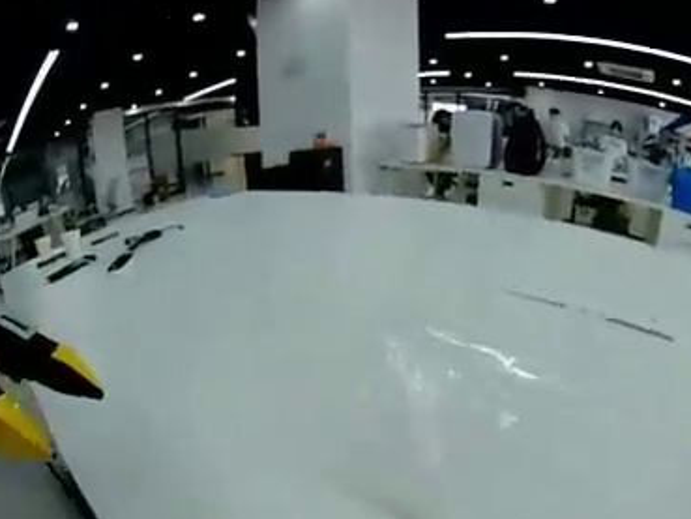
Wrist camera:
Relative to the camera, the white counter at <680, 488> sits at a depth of 18.9 cm.
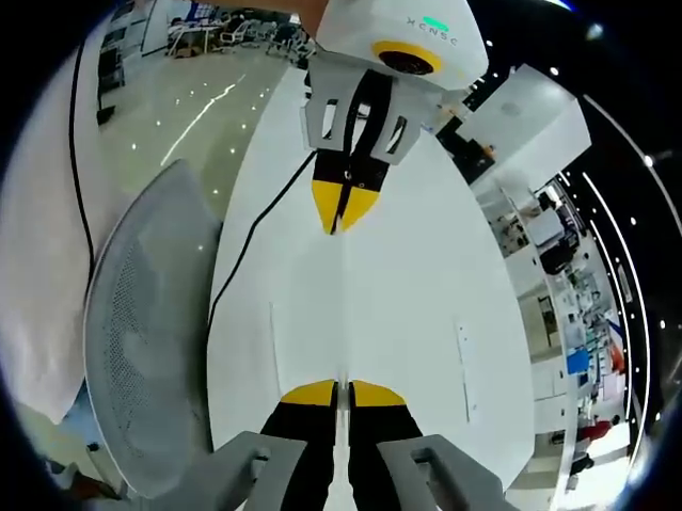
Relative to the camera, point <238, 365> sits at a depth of 28.2 cm.
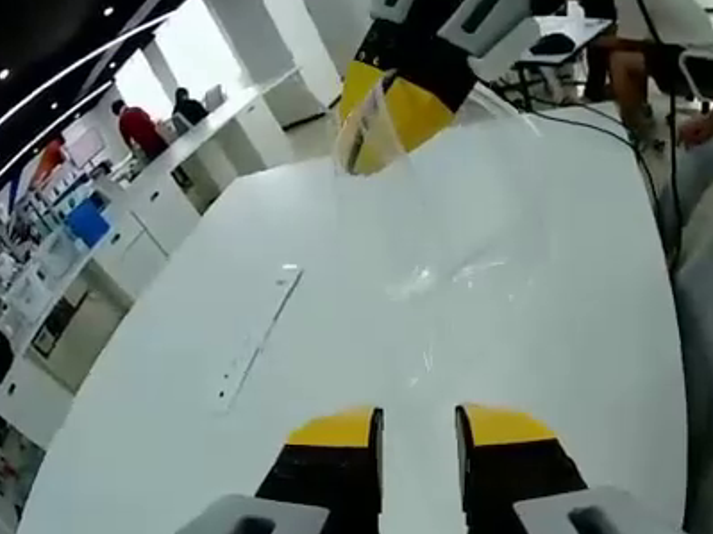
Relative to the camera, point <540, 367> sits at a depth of 35.3 cm.
